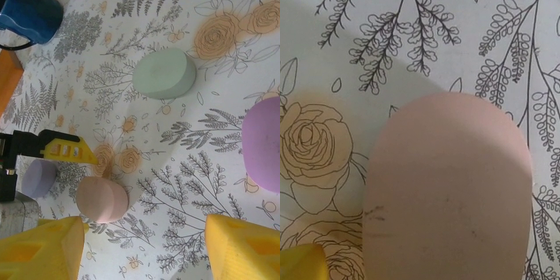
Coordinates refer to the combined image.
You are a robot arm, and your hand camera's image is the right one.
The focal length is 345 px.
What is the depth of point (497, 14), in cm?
10.4
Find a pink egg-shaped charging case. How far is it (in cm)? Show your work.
Location: (449, 212)
Edge pixels: (363, 203), (530, 222)
Size in the image = sqrt((530 - 363)**2 + (222 - 203)**2) = 168 px
True size ~ 4.0 cm
Depth = focal length * true size / size in the image = 345 * 4.0 / 168 = 8.2 cm
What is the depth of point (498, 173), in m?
0.080
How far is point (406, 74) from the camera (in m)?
0.106
